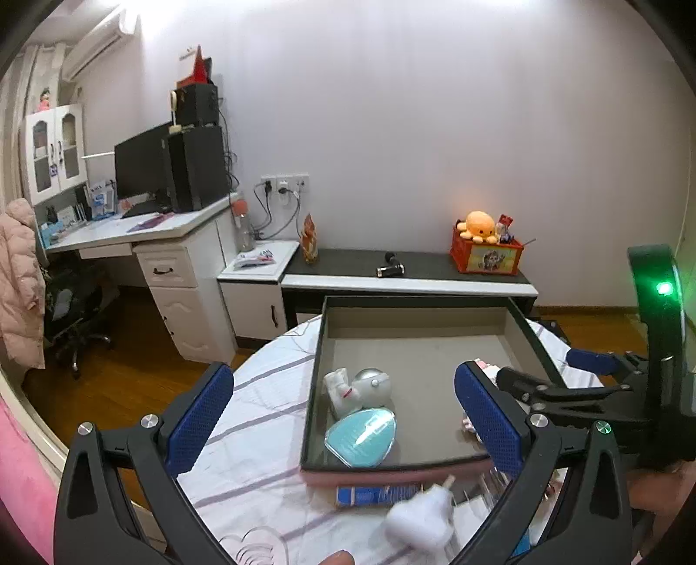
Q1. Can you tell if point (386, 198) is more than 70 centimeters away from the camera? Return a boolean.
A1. true

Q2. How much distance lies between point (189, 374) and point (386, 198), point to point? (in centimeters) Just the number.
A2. 131.9

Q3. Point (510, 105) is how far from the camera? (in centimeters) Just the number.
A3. 89.3

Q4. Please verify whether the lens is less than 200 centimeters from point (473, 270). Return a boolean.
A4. true

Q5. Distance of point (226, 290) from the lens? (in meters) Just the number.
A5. 1.130

